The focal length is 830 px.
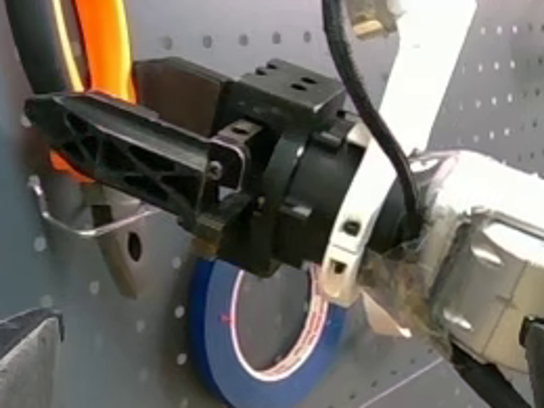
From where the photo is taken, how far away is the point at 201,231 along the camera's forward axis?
0.266m

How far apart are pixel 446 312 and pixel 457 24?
0.085m

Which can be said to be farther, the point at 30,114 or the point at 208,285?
the point at 208,285

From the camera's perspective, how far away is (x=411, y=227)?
10.01 inches

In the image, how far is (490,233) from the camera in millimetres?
243

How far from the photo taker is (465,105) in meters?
0.570

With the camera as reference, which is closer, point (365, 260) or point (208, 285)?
point (365, 260)

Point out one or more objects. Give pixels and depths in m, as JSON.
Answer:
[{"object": "metal hook", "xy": [88, 233], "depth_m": 0.335}]

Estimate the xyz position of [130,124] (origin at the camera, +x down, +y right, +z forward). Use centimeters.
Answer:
(-2.6, -4.7, 27.2)

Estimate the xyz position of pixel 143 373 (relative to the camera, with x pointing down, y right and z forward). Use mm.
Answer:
(77, -60, 370)

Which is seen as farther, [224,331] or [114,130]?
[224,331]

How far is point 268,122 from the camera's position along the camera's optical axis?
0.268m

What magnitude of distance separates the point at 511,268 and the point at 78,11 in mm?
179

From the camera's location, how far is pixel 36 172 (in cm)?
31.7

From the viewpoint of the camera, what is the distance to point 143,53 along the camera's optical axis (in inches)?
13.85

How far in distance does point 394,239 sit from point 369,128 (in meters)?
0.040

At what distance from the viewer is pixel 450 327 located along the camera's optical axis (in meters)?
0.254

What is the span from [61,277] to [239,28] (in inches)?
5.74
